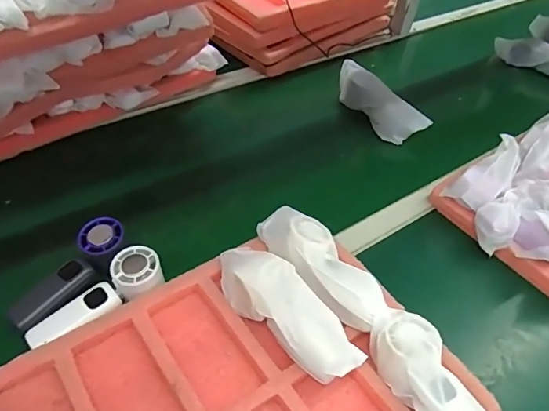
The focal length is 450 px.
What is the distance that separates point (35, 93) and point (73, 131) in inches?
5.16

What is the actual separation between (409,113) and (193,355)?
0.574 m

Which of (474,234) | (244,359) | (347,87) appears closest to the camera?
(244,359)

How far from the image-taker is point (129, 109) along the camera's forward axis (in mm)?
785

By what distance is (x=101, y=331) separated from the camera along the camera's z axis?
0.472m

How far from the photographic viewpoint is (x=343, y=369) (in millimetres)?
427

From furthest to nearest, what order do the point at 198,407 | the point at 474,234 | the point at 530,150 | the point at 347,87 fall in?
the point at 347,87, the point at 530,150, the point at 474,234, the point at 198,407

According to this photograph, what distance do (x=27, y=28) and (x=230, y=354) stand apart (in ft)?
1.551

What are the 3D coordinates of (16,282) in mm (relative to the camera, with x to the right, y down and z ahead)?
(-335, 100, 579)

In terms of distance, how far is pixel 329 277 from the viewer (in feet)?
1.655

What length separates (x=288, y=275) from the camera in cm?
48.8

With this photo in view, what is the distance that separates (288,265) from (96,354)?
0.221 metres

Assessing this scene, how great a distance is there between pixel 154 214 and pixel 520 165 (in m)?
0.578

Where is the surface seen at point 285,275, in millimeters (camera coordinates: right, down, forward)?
(12, 76, 487)

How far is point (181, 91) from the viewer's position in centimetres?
87.4

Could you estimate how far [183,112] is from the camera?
889 mm

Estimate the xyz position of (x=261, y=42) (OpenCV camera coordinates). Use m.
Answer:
(-0.026, -0.325, 0.894)

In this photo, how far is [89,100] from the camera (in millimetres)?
754

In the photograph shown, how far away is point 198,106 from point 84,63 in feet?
0.896

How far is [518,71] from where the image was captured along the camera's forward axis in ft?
3.574

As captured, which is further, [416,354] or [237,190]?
[237,190]

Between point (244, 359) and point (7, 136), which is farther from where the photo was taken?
point (7, 136)
